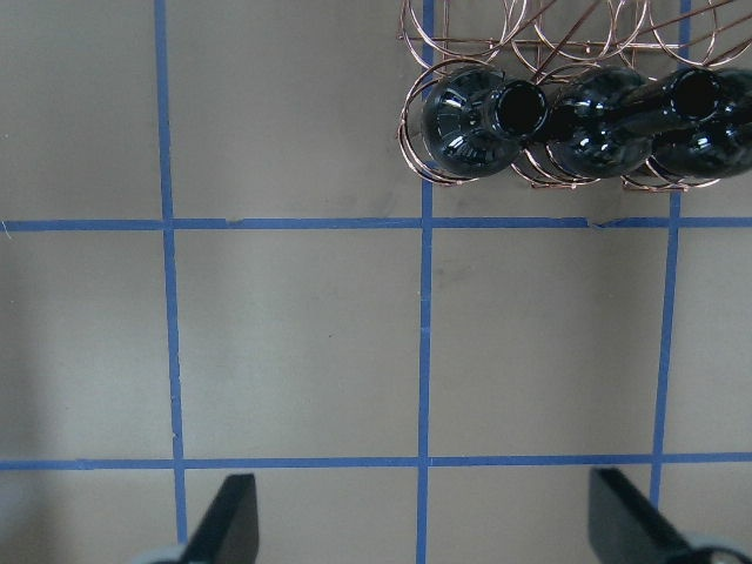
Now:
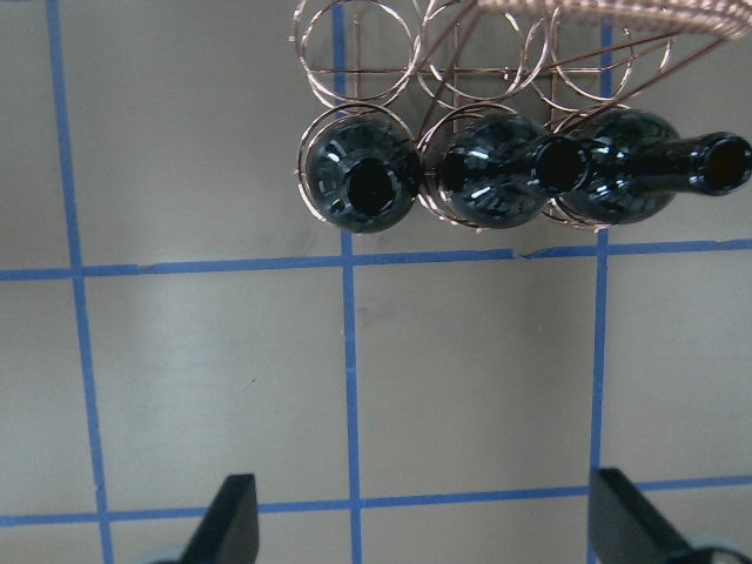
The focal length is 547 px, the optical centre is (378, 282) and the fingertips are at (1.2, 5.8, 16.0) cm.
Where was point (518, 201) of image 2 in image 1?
[623, 150]
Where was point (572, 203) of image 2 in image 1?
[665, 161]
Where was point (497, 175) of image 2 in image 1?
[612, 120]
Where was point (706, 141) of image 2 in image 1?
out of view
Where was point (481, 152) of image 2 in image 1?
[591, 102]
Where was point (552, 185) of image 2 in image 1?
[688, 113]
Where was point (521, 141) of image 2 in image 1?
[632, 88]
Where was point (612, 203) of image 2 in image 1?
[711, 156]
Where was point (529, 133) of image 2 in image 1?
[637, 81]
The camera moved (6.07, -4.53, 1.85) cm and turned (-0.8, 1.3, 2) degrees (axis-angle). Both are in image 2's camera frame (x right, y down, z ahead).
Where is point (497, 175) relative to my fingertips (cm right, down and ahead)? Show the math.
Same point in image 1: (612, 120)
Lens distortion: small
With the camera's turn undone = (612, 120) rotated by (0.8, -1.3, -2) degrees = (593, 105)
Shift in x = 593 - 497 = 96 px
Pixels from centre = 593 - 378 = 215 px
Depth = (focal length * move right - pixels from centre * move ahead) / shift = (547 * 6.07 - 215 * 1.85) / 96 = (3320.29 - 397.75) / 96 = 2922.54 / 96 = 30.4 cm
Right of the camera = (x - centre x) * depth / focal length = (497 - 378) * 30.4 / 547 = 6.6 cm
Down from the camera = (y - centre y) * depth / focal length = (175 - 282) * 30.4 / 547 = -5.9 cm
Offset = (right, down, depth) - fingertips = (6.6, -5.9, 30.4) - (1.2, 5.8, 16.0) = (5.4, -11.7, 14.4) cm
Would closing now pinch that exact spot? no
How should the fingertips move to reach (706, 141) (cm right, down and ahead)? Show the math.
Same point in image 1: out of view, so can't triangulate
Depth: about 25.1 cm
Right of the camera = (x - centre x) * depth / focal length = (706 - 378) * 25.1 / 547 = 15.1 cm
Down from the camera = (y - centre y) * depth / focal length = (141 - 282) * 25.1 / 547 = -6.5 cm
Offset = (right, down, depth) - fingertips = (15.1, -6.5, 25.1) - (1.2, 5.8, 16.0) = (13.9, -12.3, 9.1) cm
Would closing now pinch that exact spot? no
